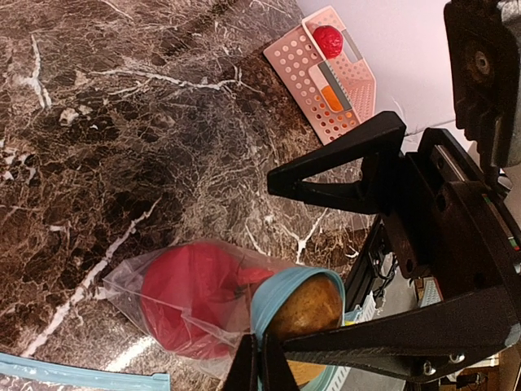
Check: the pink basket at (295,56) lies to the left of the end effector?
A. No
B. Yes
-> A. No
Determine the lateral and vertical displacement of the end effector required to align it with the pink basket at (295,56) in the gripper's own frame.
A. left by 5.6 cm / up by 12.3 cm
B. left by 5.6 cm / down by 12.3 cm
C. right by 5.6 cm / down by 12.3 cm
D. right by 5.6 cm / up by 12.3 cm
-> D. right by 5.6 cm / up by 12.3 cm
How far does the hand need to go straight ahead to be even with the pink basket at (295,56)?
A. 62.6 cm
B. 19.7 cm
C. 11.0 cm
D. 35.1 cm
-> D. 35.1 cm
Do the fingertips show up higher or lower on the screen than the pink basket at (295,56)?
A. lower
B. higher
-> A. lower
